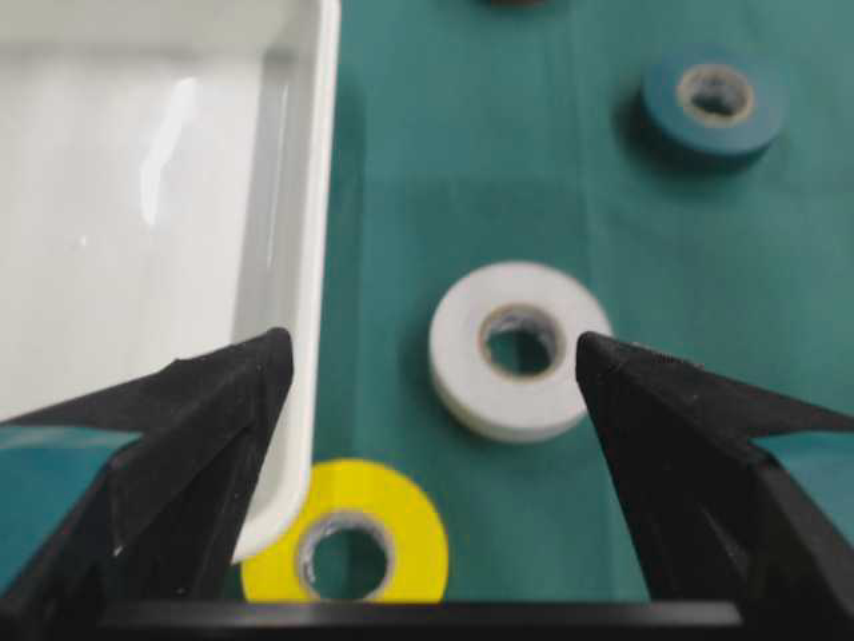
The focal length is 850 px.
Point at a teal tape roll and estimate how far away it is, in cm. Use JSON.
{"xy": [715, 103], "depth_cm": 43.5}
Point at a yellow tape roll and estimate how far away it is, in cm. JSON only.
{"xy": [366, 494], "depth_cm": 31.8}
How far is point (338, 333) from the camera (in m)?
0.37
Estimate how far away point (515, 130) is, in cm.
42.7
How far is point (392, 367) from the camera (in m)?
0.36
